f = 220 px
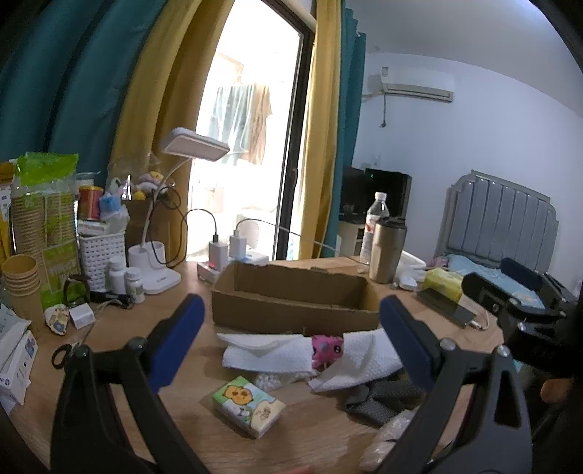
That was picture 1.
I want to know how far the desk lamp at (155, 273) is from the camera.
That's 16.0 inches.

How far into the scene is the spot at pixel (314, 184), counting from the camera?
Approximately 45.1 inches.

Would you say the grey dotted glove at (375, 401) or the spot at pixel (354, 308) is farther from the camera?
Looks like the spot at pixel (354, 308).

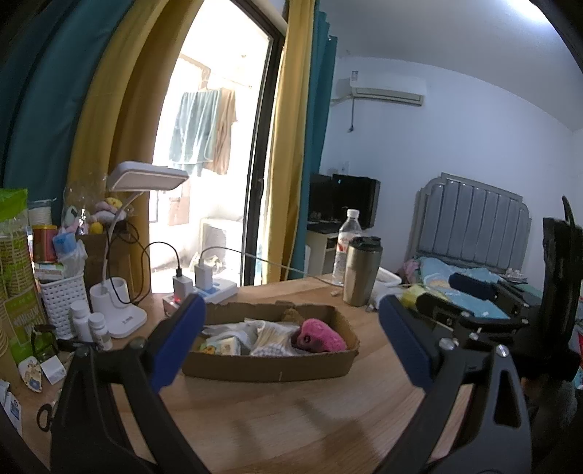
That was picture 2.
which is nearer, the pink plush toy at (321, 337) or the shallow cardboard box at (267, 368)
The shallow cardboard box is in front.

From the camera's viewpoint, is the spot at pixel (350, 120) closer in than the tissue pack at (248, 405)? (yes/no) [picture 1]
no

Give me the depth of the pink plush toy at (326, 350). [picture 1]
Roughly 10.4 inches.

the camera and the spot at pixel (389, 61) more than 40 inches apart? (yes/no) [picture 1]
yes

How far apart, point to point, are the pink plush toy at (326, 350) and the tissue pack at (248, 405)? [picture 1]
5.2 inches or so.

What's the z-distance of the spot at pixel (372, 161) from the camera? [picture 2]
Looks like 82.9 inches.

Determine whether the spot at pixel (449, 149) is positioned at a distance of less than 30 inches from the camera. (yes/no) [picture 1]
no

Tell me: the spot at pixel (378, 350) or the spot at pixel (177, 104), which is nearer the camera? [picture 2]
The spot at pixel (378, 350), I think.

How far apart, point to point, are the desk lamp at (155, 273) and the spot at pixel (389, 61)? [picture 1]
I get 109.3 inches.

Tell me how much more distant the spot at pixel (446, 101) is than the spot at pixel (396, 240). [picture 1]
Roughly 42.9 inches.

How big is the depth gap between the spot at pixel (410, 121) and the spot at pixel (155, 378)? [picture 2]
Close to 71.4 inches.

